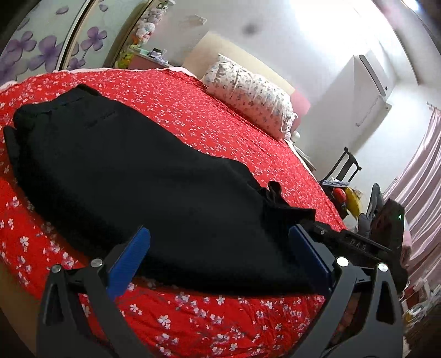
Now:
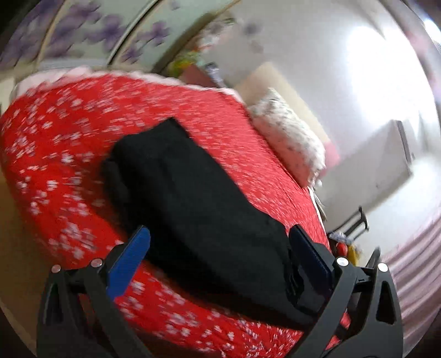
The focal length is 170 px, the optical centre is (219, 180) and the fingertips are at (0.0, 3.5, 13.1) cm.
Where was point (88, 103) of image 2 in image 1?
[10, 102]
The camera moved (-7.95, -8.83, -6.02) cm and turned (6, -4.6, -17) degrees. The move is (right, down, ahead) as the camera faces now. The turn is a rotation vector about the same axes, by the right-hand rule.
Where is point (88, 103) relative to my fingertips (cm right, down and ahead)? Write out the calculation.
Match in image 1: (10, 102)
Lens distortion: too large to triangulate
Depth ≈ 16.6 cm
Right of the camera ≈ -18.5 cm
Down from the camera ≈ -10.9 cm
From the fingertips = (right, down, depth) - fingertips = (-18.5, -10.9, 16.6) - (0.0, 3.5, 13.1) = (-18.5, -14.4, 3.5) cm
Would the fingertips close on that exact spot? no
